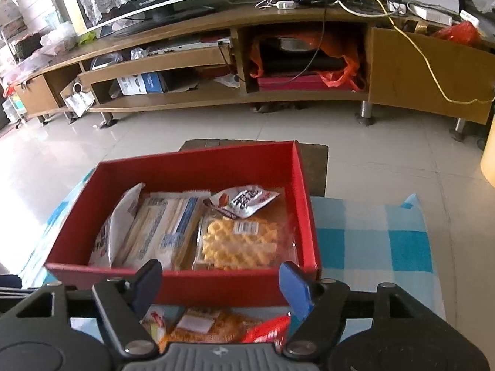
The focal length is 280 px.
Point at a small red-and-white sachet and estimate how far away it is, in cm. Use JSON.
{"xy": [247, 199], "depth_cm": 33.5}
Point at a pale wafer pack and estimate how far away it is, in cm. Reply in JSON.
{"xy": [162, 229], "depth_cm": 32.6}
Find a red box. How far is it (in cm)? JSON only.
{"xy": [306, 211], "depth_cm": 25.3}
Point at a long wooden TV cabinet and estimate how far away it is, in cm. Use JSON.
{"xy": [291, 96], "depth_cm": 80.8}
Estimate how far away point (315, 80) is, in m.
0.748
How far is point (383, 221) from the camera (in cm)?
29.1
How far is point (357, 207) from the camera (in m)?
0.317
